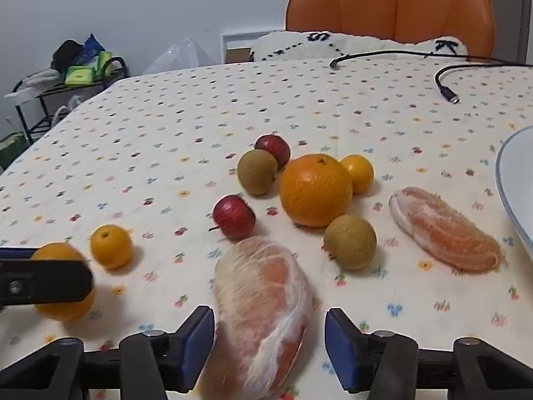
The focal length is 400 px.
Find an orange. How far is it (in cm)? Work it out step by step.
Position in the image: (316, 188)
Edges: (279, 190), (352, 190)
Span in pixels = 352 - 279 = 73 px
Actual span ~ 4.0 cm
Distance = focal length * actual span / span in pixels = 400 * 4.0 / 73 = 21.9 cm
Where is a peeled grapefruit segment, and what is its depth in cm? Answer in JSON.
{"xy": [263, 296], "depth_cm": 14.5}
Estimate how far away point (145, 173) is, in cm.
29.7
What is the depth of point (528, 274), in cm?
17.4
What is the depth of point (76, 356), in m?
0.079
